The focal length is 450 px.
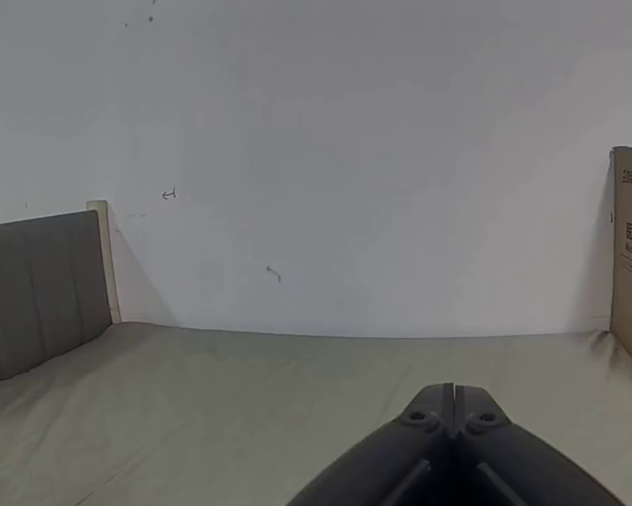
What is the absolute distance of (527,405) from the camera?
2.423 ft

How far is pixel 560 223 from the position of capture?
3.348 feet

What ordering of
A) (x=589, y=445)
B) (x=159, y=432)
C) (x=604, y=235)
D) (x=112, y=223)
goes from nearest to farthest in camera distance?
(x=589, y=445) < (x=159, y=432) < (x=604, y=235) < (x=112, y=223)

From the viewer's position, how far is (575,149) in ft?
3.191

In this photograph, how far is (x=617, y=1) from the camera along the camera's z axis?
85.1cm

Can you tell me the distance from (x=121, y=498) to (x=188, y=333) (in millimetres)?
760

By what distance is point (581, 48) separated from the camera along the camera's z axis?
0.914 meters

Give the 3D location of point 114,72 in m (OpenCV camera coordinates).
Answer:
(-0.698, -0.555, 1.337)

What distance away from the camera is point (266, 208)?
124.8 cm

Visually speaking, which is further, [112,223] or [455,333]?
[112,223]

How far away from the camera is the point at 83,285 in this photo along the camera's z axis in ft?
4.237

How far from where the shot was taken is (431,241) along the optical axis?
3.702 ft

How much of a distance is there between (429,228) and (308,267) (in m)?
0.348

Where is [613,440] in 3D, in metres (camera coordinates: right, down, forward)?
(0.451, 0.322, 0.570)

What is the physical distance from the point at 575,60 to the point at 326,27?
0.671 metres

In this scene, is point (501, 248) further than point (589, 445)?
Yes

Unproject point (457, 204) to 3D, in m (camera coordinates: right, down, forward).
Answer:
(0.356, -0.121, 1.092)

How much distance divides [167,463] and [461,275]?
82.2 centimetres

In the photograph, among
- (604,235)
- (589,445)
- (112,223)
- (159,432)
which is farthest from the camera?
(112,223)

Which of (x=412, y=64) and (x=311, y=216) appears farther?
(x=311, y=216)

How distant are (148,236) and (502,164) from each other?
107.6cm

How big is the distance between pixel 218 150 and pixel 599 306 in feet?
3.778

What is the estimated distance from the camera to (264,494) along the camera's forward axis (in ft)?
1.953
